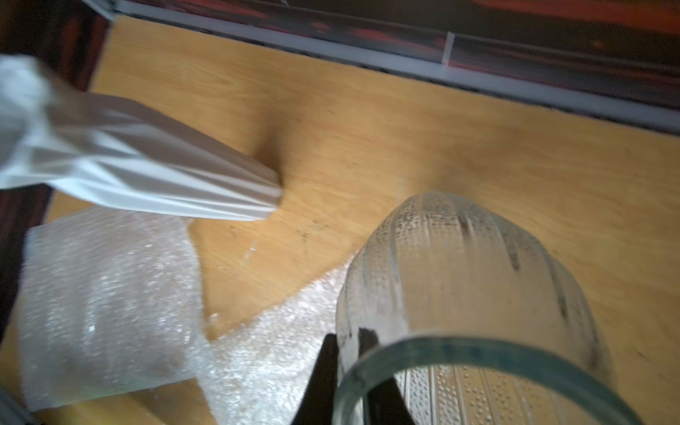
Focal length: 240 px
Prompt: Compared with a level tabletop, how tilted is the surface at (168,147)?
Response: 84 deg

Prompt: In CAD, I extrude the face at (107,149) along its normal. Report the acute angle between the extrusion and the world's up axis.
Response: 70 deg

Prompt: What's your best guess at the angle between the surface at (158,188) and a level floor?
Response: 85 deg

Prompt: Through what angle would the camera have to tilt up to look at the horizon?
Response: 75 deg

